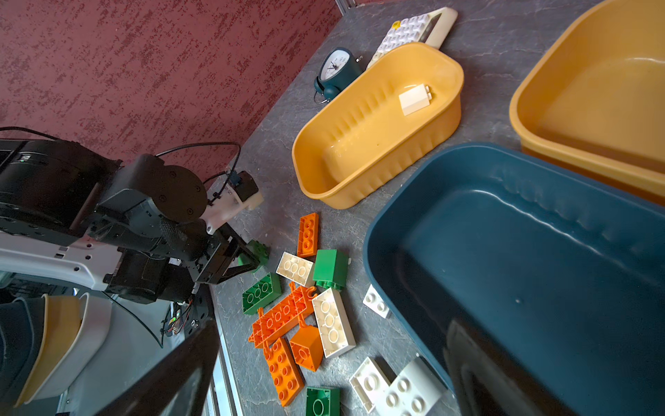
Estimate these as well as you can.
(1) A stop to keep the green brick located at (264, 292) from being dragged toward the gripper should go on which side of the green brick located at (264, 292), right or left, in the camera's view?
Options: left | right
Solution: right
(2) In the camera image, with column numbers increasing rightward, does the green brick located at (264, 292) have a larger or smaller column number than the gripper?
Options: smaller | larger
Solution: smaller
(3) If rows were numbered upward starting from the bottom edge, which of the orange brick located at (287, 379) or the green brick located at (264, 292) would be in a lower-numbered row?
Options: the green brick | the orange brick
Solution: the orange brick
